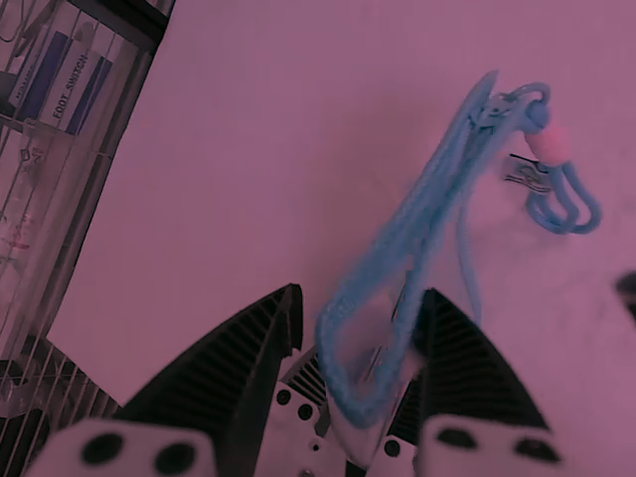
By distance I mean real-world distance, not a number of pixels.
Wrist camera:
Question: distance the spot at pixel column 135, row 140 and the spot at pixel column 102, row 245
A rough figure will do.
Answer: About 13 cm

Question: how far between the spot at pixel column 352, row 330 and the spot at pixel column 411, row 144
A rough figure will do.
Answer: About 15 cm

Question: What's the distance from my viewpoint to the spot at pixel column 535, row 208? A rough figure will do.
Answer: About 30 cm

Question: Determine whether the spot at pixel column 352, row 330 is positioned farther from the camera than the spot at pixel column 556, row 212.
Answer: Yes

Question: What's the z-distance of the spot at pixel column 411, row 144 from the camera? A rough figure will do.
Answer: About 35 cm

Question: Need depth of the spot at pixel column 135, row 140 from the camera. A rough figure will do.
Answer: About 54 cm

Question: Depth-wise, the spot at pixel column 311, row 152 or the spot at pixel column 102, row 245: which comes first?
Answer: The spot at pixel column 311, row 152

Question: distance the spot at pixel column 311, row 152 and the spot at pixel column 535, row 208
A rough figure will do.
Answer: About 19 cm

